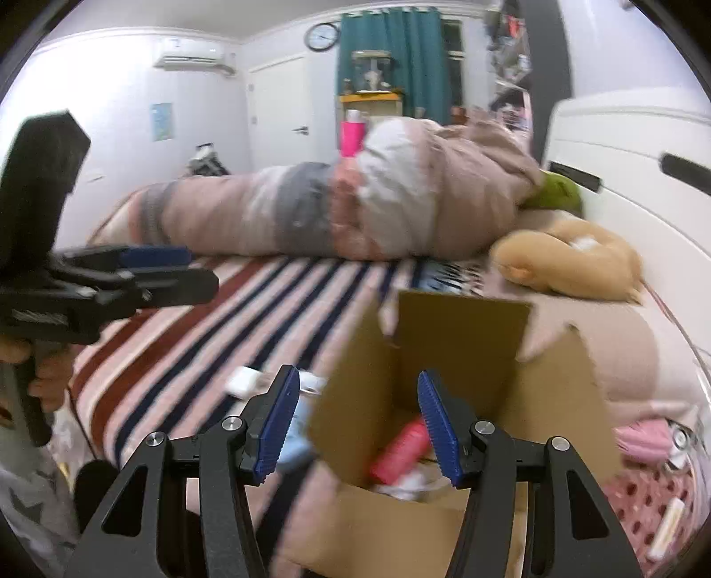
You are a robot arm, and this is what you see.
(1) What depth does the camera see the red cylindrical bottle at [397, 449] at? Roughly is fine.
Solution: 246 millimetres from the camera.
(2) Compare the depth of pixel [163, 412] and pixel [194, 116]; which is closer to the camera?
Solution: Pixel [163, 412] is closest.
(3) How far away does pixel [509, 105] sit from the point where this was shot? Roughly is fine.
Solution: Estimated at 1415 millimetres.
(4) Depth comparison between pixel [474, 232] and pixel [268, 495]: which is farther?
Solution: Pixel [474, 232] is further away.
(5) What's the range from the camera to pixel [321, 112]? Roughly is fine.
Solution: Roughly 2545 millimetres.
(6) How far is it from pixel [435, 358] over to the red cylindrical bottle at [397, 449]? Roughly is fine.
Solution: About 101 millimetres.
